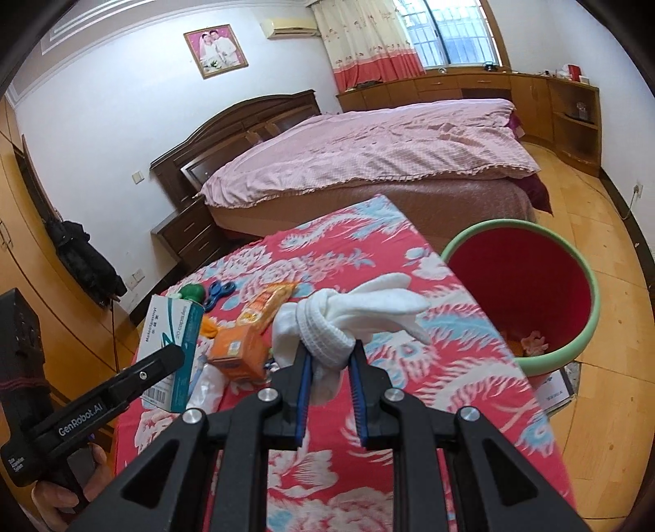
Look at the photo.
* **depth to the point at x=133, y=191:** 144.1 cm
* **the point at x=264, y=277 distance to camera:** 39.9 cm
* **sensor-to-point at x=317, y=103 distance:** 252.2 cm
* **sensor-to-point at x=387, y=493 distance:** 13.3 cm
